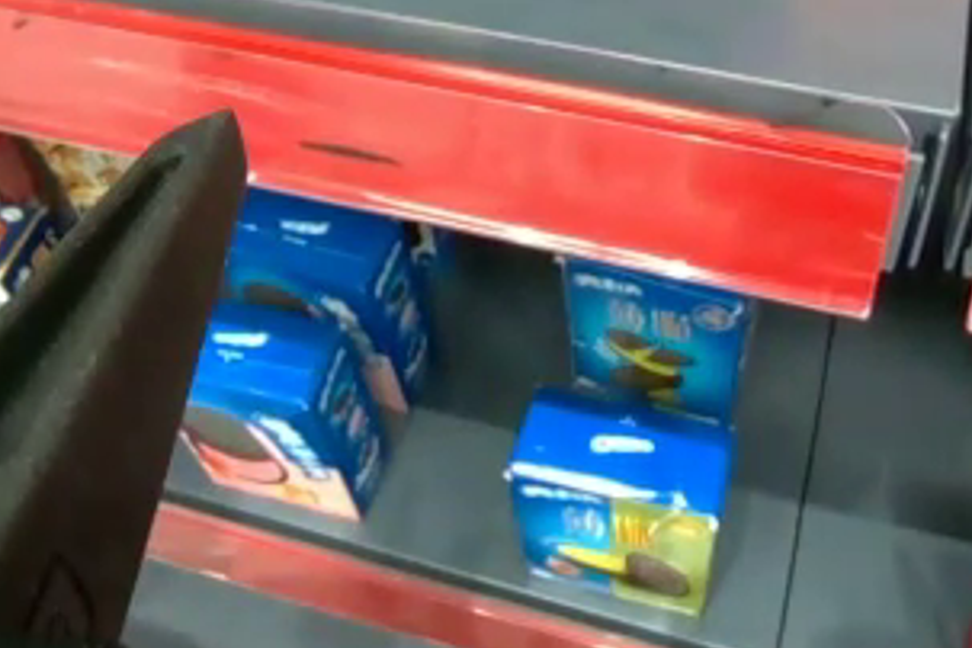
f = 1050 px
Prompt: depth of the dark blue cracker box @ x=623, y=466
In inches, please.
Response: Its depth is about 19.0 in.

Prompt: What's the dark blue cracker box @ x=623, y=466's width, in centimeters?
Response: About 9.8 cm across.

